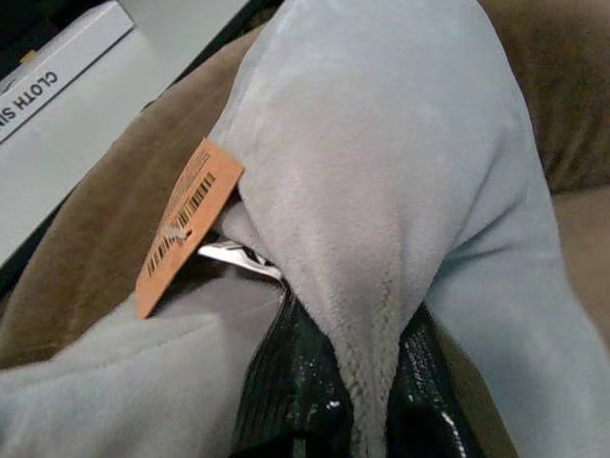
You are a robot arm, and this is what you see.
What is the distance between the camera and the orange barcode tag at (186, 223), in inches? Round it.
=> 5
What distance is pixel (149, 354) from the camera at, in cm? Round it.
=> 9
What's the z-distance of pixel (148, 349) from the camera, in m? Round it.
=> 0.09
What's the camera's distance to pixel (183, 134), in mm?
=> 443
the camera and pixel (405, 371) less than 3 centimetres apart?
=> nope
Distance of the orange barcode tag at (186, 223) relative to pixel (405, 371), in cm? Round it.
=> 8
